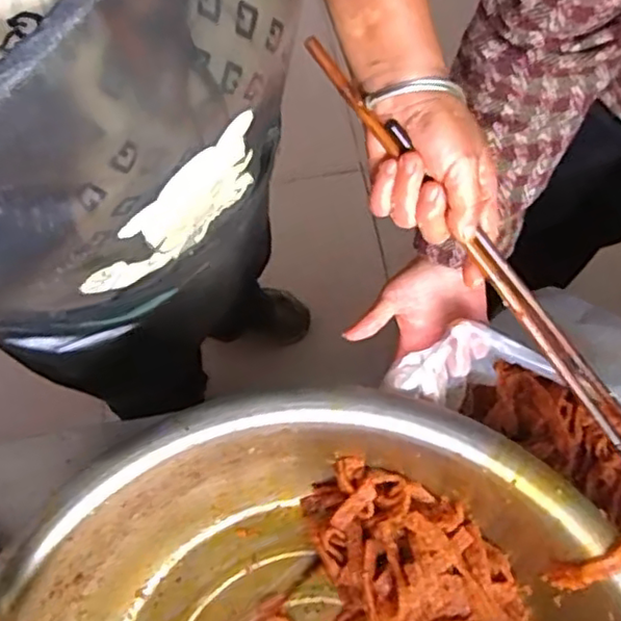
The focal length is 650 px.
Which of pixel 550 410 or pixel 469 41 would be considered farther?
pixel 550 410

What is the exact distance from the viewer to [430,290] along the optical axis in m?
0.547

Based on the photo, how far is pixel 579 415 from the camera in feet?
1.982

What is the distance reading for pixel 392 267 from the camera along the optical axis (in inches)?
55.23

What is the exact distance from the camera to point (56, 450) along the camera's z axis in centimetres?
68.4

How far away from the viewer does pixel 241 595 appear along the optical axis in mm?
645

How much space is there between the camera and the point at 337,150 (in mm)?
1462

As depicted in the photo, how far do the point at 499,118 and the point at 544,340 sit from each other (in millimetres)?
165

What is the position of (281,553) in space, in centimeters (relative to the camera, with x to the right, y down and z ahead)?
(-3.0, 23.5, 65.7)

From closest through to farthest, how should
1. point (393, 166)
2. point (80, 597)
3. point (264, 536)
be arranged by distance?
point (393, 166) < point (80, 597) < point (264, 536)

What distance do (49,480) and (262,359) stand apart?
647 mm

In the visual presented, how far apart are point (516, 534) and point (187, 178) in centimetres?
47.8

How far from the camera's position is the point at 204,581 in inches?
25.61

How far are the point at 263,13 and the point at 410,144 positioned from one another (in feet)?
0.634

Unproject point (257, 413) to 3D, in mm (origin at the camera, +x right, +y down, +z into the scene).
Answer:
(-43, 80, 526)

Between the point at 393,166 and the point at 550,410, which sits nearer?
the point at 393,166

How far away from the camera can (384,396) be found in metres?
0.539

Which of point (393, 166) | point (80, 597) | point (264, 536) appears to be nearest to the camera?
point (393, 166)

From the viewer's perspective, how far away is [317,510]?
0.647 meters

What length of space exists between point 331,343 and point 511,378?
2.338 feet

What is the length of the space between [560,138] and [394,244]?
0.909m

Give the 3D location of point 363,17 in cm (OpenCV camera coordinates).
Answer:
(3.4, -18.9, 40.7)
